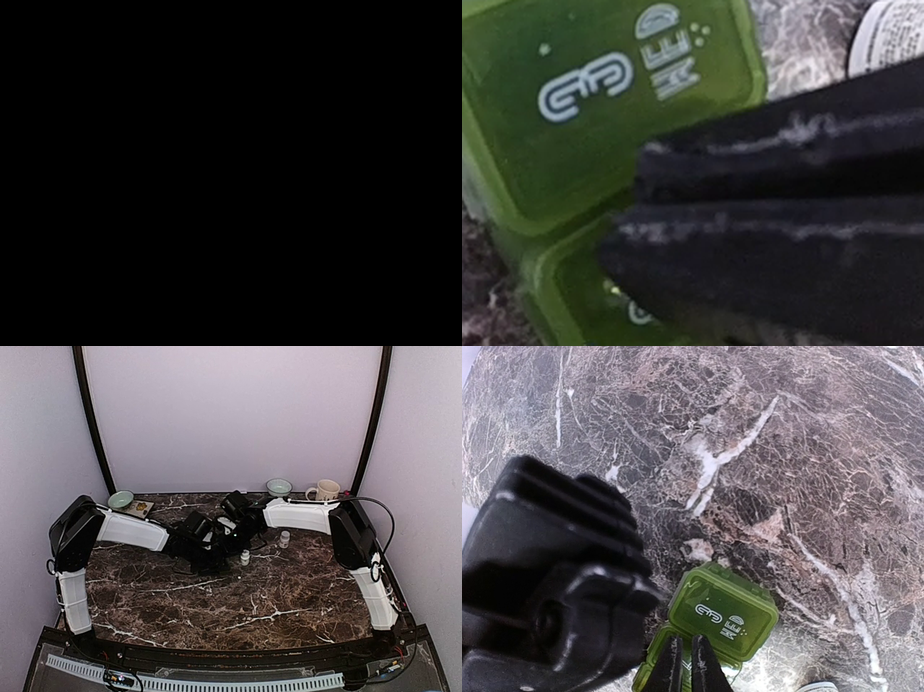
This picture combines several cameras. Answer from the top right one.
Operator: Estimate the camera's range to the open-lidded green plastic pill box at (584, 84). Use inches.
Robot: Roughly 2.4 inches.
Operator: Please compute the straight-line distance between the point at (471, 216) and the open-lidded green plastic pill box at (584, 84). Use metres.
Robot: ~0.036 metres
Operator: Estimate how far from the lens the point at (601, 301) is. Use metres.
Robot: Somewhere near 0.068 metres.
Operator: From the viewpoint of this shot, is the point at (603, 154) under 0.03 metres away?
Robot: no
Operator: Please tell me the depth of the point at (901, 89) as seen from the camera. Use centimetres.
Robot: Close to 4.2 centimetres.
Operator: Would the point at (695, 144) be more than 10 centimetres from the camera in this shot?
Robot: no
